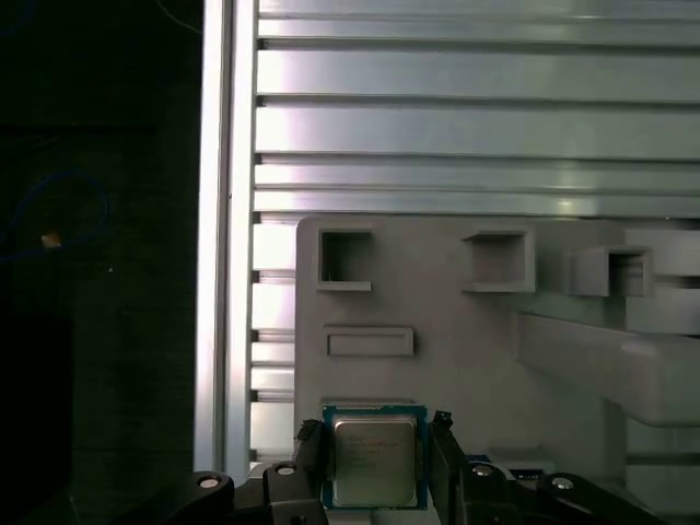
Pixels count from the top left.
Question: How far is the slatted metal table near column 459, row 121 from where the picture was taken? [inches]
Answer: 11.6 inches.

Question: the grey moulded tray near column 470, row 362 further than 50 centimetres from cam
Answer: no

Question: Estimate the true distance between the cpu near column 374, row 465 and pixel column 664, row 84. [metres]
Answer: The distance is about 0.319 metres.

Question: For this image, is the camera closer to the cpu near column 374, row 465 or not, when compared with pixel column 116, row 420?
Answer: yes

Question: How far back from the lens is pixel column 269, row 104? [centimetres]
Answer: Estimated at 30.0 centimetres.

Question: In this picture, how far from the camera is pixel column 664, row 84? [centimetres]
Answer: The camera is 29.4 centimetres from pixel column 664, row 84.

